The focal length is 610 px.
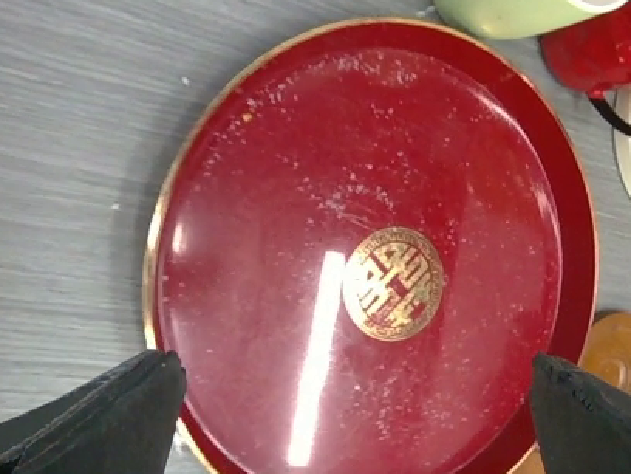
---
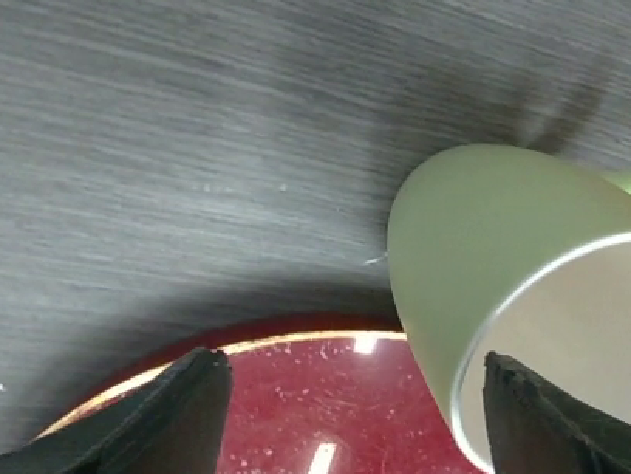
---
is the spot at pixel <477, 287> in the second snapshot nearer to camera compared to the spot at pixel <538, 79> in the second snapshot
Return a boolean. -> true
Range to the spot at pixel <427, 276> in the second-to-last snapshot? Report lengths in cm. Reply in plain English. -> It's roughly 38.0 centimetres from the lens.
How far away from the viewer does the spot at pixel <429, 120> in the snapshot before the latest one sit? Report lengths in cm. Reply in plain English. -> I'd estimate 37.6 centimetres.
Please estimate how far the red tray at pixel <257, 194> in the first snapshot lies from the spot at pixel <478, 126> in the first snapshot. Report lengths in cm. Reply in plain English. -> Roughly 15.5 centimetres in a straight line.
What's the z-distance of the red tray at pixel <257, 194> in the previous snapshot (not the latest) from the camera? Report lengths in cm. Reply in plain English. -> It's about 33.5 centimetres away.
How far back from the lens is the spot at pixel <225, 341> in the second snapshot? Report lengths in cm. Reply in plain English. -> Around 22.2 centimetres.
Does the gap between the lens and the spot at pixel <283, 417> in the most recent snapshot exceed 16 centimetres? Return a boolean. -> true
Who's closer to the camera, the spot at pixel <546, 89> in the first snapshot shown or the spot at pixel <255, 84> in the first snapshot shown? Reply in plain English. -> The nearer one is the spot at pixel <255, 84> in the first snapshot shown.
